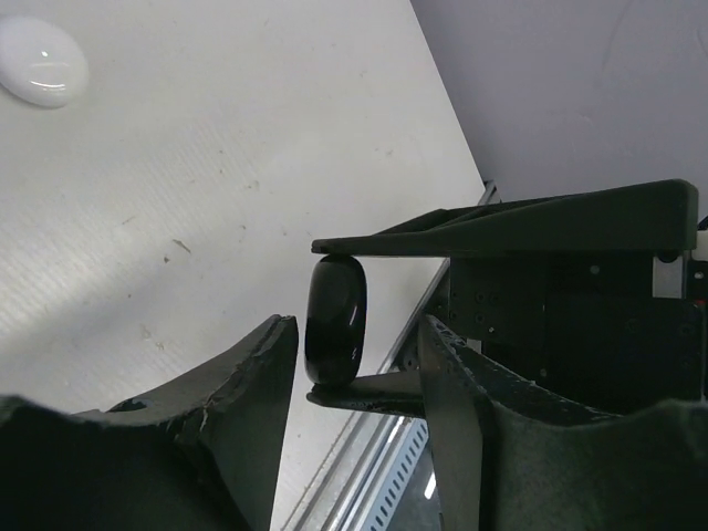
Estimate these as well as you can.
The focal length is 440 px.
Input: Depth estimate for point [198, 135], please.
Output: 0.336 m
Input: Depth estimate for point [315, 226], please.
Output: 0.422 m
Input: Depth estimate for the round white case at [43, 62], please.
Output: 0.247 m
Input: Depth estimate for point [586, 199], please.
Output: 0.142 m
Input: Depth estimate for point [581, 222], please.
Output: 0.141 m
